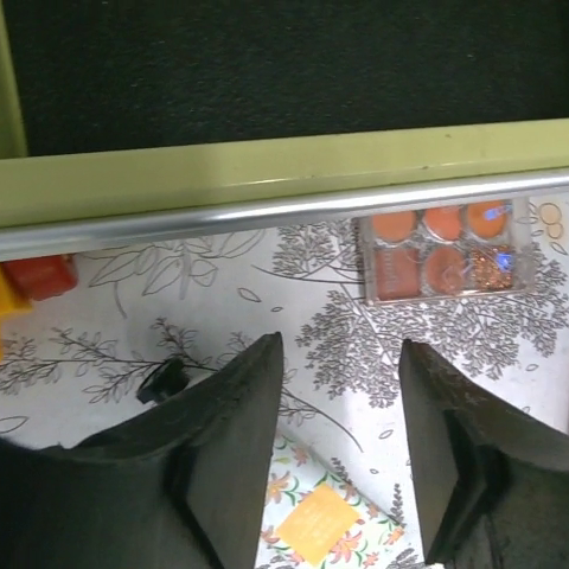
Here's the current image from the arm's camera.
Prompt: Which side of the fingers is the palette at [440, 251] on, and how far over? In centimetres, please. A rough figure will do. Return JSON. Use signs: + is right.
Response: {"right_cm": 4}

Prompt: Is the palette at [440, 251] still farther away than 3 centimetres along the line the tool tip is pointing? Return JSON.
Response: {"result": true}

